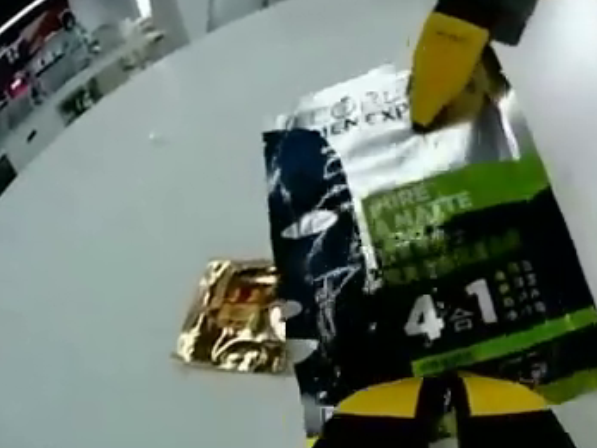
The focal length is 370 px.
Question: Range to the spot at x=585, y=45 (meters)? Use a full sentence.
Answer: Seen from the camera, the spot at x=585, y=45 lies at a depth of 0.285 meters.

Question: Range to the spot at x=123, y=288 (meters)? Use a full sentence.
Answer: Seen from the camera, the spot at x=123, y=288 lies at a depth of 0.225 meters.

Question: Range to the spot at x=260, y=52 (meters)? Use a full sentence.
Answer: Seen from the camera, the spot at x=260, y=52 lies at a depth of 0.524 meters.

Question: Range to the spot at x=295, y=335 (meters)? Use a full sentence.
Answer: Seen from the camera, the spot at x=295, y=335 lies at a depth of 0.149 meters.

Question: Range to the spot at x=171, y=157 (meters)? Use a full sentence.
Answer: Seen from the camera, the spot at x=171, y=157 lies at a depth of 0.336 meters.

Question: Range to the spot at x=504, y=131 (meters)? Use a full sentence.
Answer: Seen from the camera, the spot at x=504, y=131 lies at a depth of 0.133 meters.

